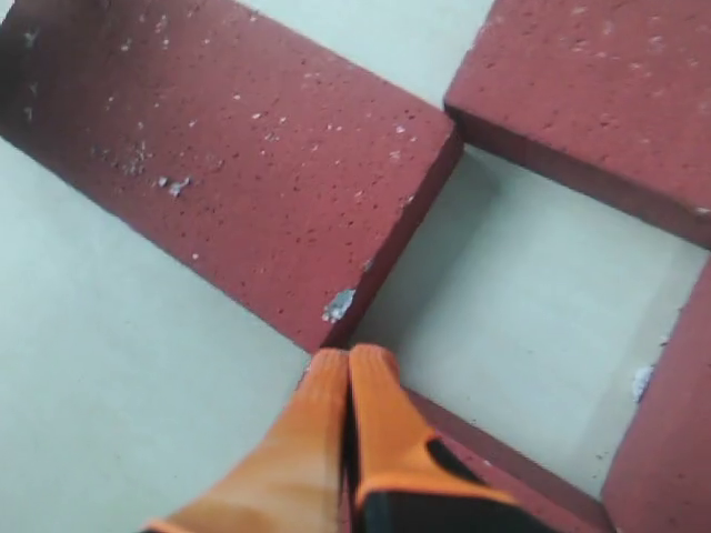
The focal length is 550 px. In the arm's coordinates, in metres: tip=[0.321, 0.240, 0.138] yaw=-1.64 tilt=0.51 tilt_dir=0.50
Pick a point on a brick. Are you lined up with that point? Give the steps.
Brick: pixel (317, 166)
Spot straight below the gripper: (435, 331)
Gap right in the picture ≈ -0.047 m
Gap up in the picture ≈ 0.073 m
Picture right, in the arm's axes = (cos(yaw), sin(yaw)) = (cos(-1.64), sin(-1.64)) = (-0.069, -0.998)
Picture up, in the arm's axes = (-sin(yaw), cos(yaw)) = (0.998, -0.069)
Move = gap right · picture right + gap up · picture up = -0.047 · (-0.069, -0.998) + 0.073 · (0.998, -0.069) = (0.076, 0.042) m
Goal = tip + move = (0.321, 0.240) + (0.076, 0.042) = (0.397, 0.282) m
Length of the move = √(0.076² + 0.042²) = 0.087 m
Lined up (within 0.02 m)? 0.087 ≥ 0.02, so no
